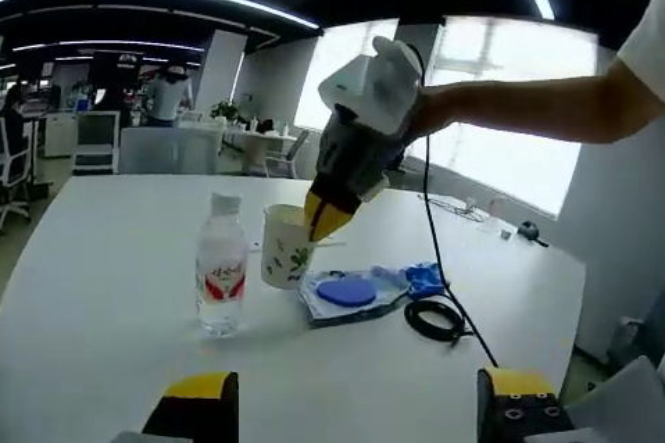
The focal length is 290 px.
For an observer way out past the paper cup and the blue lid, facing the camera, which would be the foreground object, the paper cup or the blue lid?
the blue lid

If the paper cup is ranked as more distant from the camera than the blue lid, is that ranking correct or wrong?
wrong

